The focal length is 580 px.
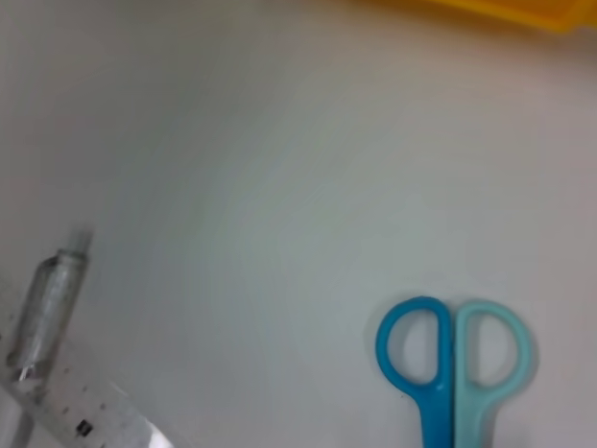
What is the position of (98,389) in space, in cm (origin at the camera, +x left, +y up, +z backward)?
(7.5, -6.2, -22.0)

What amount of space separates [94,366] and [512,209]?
16.7 cm

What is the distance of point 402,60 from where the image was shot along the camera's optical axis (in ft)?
0.754

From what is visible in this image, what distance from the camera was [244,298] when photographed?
0.728 feet

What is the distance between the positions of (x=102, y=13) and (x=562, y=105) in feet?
0.633

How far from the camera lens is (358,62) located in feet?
0.763

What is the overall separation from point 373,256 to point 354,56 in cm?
8.1

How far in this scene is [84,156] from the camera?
244 millimetres

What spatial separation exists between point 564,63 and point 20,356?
9.15 inches

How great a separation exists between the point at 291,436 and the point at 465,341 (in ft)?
0.231

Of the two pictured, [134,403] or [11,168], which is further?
[11,168]

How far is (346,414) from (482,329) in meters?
0.057

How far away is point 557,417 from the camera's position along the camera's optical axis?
0.647 ft

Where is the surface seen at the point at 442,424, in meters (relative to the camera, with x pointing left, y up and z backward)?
(-0.048, -0.067, -0.194)

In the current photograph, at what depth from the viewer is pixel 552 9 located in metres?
0.190

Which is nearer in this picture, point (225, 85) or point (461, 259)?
point (461, 259)

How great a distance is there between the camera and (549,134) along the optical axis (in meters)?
0.216

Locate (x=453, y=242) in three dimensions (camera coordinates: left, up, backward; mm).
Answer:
(-57, -7, -214)

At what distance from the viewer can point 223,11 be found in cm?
24.6

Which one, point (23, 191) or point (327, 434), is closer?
point (327, 434)

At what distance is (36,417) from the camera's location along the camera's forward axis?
0.220 m
